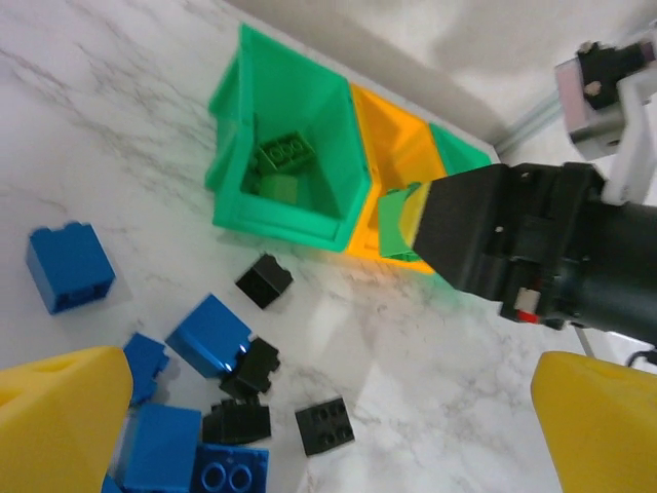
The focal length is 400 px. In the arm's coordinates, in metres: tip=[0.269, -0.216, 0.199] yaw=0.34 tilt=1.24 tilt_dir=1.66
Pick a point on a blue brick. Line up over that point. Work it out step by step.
Blue brick: at (67, 261)
Where the gripper would land: (146, 455)
Error right in the image ≈ -0.068 m
Error up in the image ≈ 0.089 m
Image right, in the arm's axes = (cos(yaw), sin(yaw)) = (cos(0.34), sin(0.34)) = (0.943, 0.333)
Image up, in the arm's axes = (-sin(yaw), cos(yaw)) = (-0.333, 0.943)
Move = error right × image right + error up × image up = -0.068 × (0.943, 0.333) + 0.089 × (-0.333, 0.943) = (-0.094, 0.061) m
New position = tip + move = (0.269, -0.216) + (-0.094, 0.061) = (0.175, -0.155) m
Length of the move = √((-0.094)² + 0.061²) = 0.112 m
Lined up before moving (within 0.02 m)? 0.112 ≥ 0.02, so no
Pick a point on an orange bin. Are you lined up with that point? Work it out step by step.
Orange bin: at (402, 154)
Where the gripper would land: (146, 455)
Error right in the image ≈ 0.204 m
Error up in the image ≈ 0.348 m
Image right, in the arm's axes = (cos(yaw), sin(yaw)) = (cos(0.34), sin(0.34)) = (0.943, 0.333)
Image up, in the arm's axes = (-sin(yaw), cos(yaw)) = (-0.333, 0.943)
Move = error right × image right + error up × image up = 0.204 × (0.943, 0.333) + 0.348 × (-0.333, 0.943) = (0.076, 0.396) m
New position = tip + move = (0.269, -0.216) + (0.076, 0.396) = (0.345, 0.180) m
Length of the move = √(0.076² + 0.396²) = 0.403 m
Lined up (within 0.02 m)? 0.403 ≥ 0.02, so no
